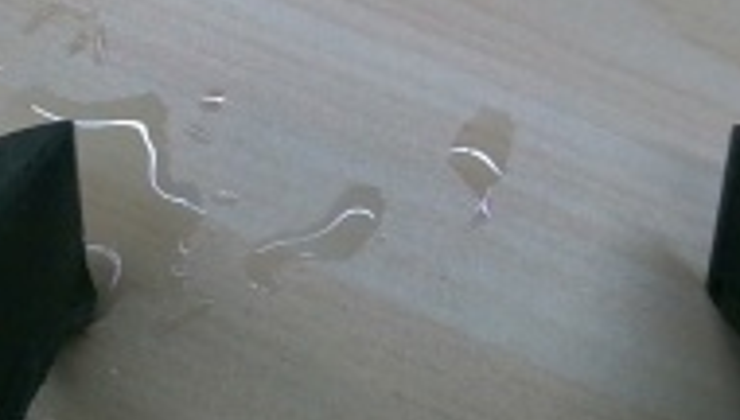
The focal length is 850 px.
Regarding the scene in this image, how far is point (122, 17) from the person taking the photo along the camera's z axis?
12.1 cm

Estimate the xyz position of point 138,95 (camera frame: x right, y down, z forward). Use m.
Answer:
(-0.032, -0.016, 0.116)

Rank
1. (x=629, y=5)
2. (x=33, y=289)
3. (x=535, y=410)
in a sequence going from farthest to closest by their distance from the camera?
1. (x=629, y=5)
2. (x=535, y=410)
3. (x=33, y=289)

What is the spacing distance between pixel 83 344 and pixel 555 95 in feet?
0.231

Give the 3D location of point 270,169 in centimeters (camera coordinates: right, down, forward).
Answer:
(-1.3, -0.6, 11.3)

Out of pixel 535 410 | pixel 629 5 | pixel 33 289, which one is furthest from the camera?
pixel 629 5

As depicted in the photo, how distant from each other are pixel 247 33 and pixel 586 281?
0.189ft

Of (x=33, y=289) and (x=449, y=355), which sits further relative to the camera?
(x=449, y=355)

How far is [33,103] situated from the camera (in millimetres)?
115

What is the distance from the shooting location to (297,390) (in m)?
0.101

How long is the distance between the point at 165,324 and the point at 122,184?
0.020 m

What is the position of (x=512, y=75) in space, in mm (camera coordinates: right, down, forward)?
(20, -19, 120)

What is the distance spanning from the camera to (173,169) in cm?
11.2

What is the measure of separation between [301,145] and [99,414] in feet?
0.137

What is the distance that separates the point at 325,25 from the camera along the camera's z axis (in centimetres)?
12.2

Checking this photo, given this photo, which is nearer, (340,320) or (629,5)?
(340,320)

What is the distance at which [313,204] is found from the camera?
111mm

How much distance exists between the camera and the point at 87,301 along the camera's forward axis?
10.2 centimetres

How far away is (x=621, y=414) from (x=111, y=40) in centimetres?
8.4

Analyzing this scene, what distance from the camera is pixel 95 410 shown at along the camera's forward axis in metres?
0.099

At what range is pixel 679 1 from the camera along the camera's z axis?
12.7 centimetres

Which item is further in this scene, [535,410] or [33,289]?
[535,410]
